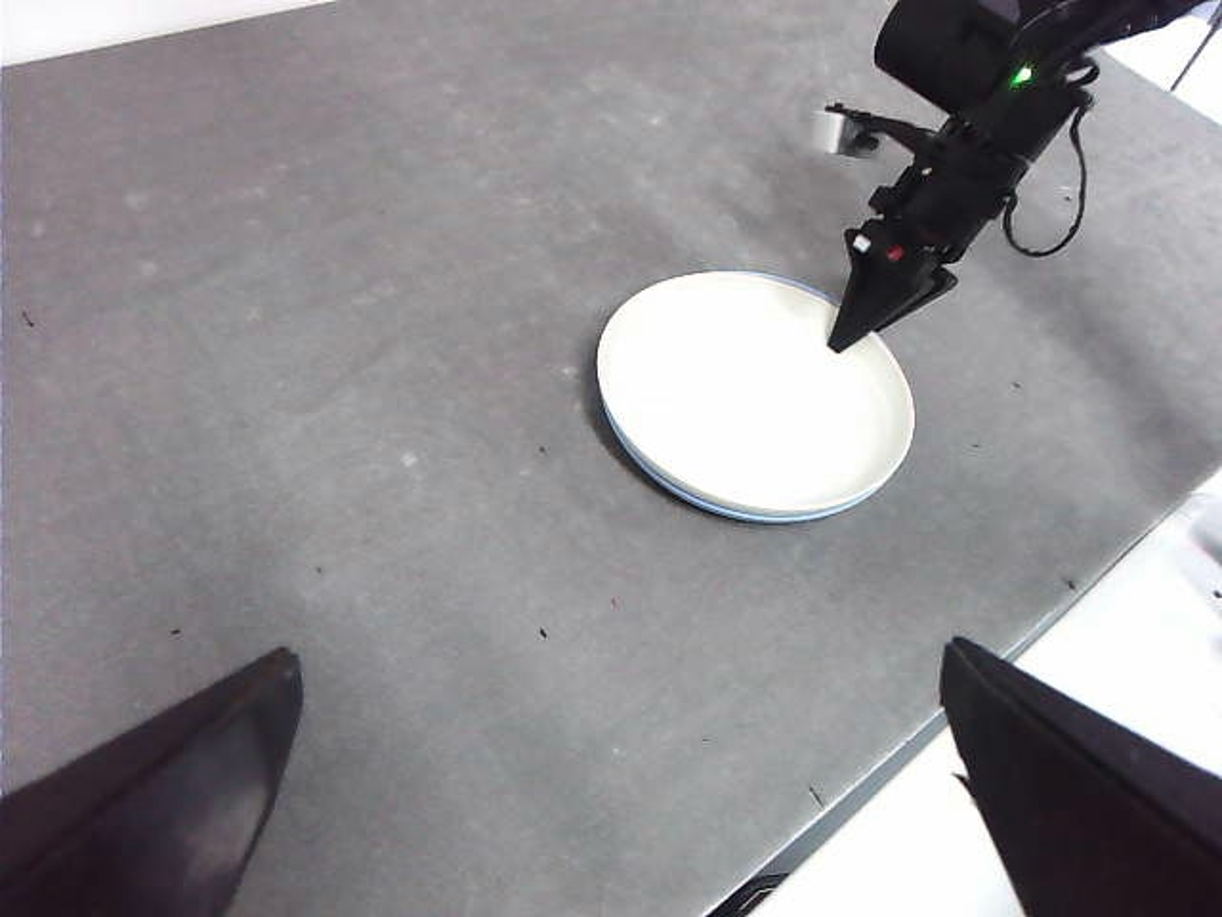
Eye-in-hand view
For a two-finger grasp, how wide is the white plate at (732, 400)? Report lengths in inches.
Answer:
8.1 in
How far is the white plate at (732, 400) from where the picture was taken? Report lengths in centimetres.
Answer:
56.3 cm
